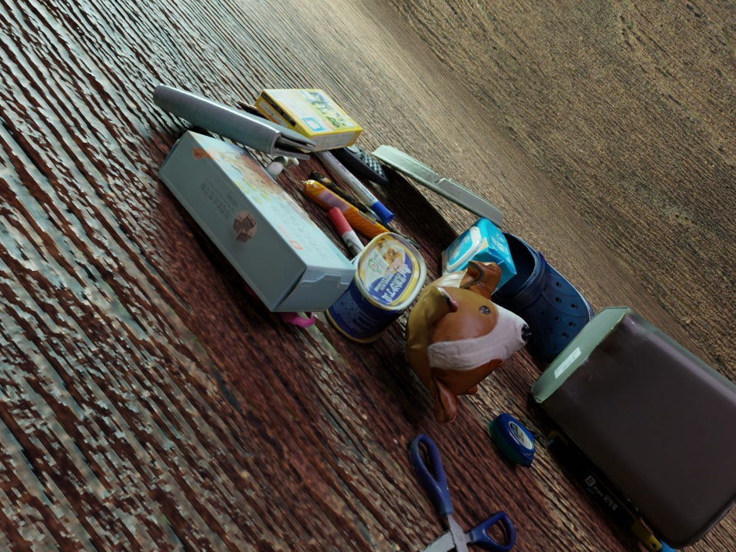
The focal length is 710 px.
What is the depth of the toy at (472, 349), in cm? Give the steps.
Opposite edges: (425, 288), (475, 392)
Physical size ≈ 11.2 cm
Size in pixels = √((475 - 425)² + (392 - 288)²) = 115 px
Distance = focal length × physical size / size in pixels = 710 × 11.2 / 115 = 69.1 cm
